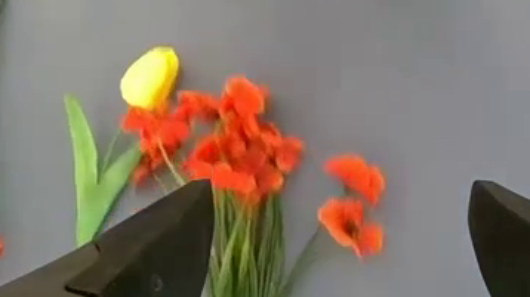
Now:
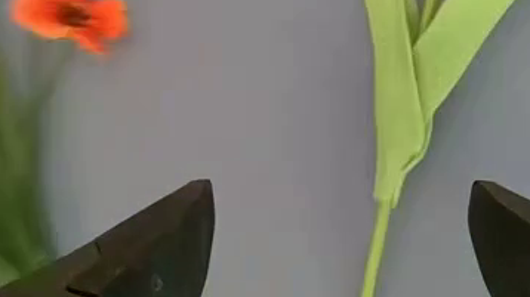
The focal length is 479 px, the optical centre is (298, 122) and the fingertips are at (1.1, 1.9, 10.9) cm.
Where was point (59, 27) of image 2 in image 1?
[342, 235]
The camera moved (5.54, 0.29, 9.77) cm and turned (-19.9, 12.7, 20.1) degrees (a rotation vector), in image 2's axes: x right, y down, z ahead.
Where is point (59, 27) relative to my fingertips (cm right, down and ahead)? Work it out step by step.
Same point in image 1: (342, 235)
Lens distortion: small
With the camera's turn undone = (342, 235) rotated by (19.9, -12.7, -20.1) degrees = (243, 66)
Shift in x = 243 − 59 = 184 px
Pixels from centre = 243 − 298 = -55 px
Depth = (focal length × move right − pixels from centre × move ahead) ÷ shift = (479 × 5.54 − (-55) × 9.77) ÷ 184 = (2653.66 − (-537.35)) ÷ 184 = 3191.01 ÷ 184 = 17.3 cm
Right of the camera = (x − centre x) × depth ÷ focal length = (59 − 298) × 17.3 ÷ 479 = -8.6 cm
Down from the camera = (y − centre y) × depth ÷ focal length = (27 − 122) × 17.3 ÷ 479 = -3.4 cm
Offset = (right, down, depth) − fingertips = (-8.6, -3.4, 17.3) − (1.1, 1.9, 10.9) = (-9.7, -5.3, 6.4) cm
Would closing now pinch that exact spot? no
